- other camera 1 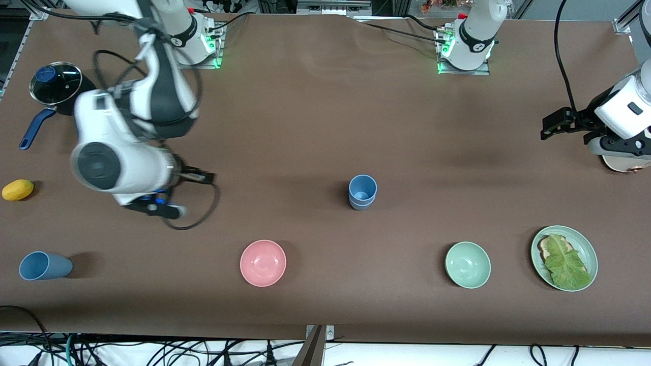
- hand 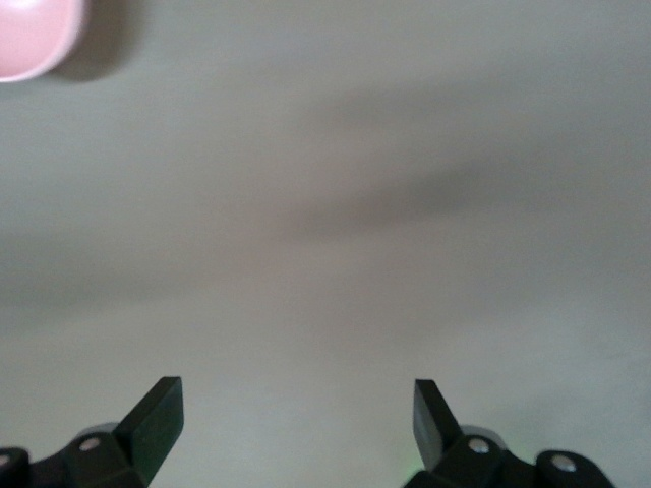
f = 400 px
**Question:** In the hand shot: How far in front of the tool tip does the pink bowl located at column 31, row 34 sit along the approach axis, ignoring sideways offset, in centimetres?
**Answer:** 16.1 centimeters

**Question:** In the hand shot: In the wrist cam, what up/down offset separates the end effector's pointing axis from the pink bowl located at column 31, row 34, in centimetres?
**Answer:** up: 20.3 centimeters

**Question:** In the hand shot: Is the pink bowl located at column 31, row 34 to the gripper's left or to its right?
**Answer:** left

